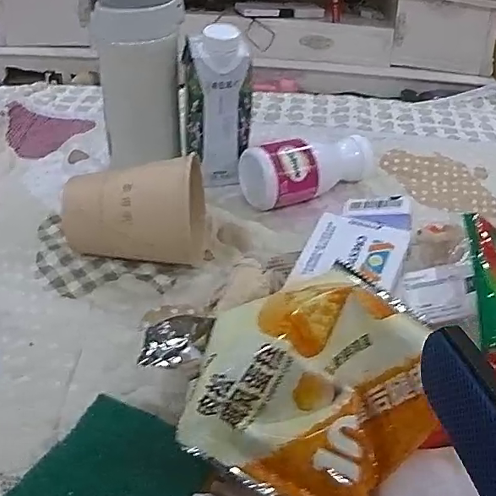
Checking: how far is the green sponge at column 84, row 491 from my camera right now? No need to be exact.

~18cm

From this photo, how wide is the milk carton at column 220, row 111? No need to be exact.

~5cm

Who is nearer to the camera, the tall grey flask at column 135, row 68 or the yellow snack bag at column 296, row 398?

The yellow snack bag

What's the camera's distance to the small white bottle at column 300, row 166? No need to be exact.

~39cm

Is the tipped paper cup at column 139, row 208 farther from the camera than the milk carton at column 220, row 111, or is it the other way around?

The milk carton

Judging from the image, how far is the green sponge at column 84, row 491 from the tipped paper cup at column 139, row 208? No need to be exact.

~17cm

